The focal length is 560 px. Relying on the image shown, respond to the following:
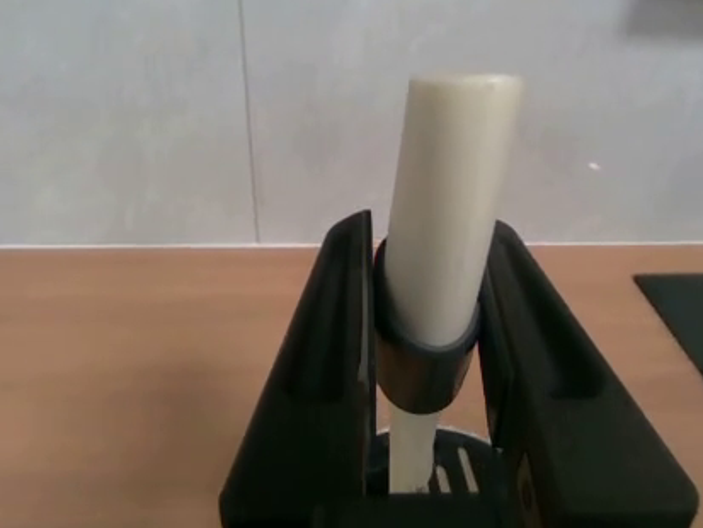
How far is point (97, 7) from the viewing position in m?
0.59

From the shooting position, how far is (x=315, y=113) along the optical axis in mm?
681

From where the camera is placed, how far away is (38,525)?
1.445ft

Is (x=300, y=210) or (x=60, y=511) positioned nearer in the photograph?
(x=60, y=511)

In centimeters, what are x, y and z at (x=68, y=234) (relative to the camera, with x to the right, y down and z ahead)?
(-38.1, -4.0, 75.8)

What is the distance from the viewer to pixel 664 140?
0.73m

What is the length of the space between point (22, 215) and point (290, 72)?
40.4 cm

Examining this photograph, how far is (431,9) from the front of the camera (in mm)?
608

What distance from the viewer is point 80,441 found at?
0.50 metres

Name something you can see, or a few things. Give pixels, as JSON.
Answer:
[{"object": "handle", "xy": [458, 167]}]

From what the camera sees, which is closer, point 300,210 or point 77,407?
point 77,407

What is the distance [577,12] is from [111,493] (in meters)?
0.68

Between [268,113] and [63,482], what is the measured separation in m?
0.44

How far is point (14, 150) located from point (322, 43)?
39.7 centimetres

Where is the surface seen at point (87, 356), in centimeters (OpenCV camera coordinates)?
(-27.0, 9.5, 57.6)

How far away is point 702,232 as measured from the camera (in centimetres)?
81.2

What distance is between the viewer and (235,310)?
0.65m

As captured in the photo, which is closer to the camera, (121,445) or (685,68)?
(121,445)
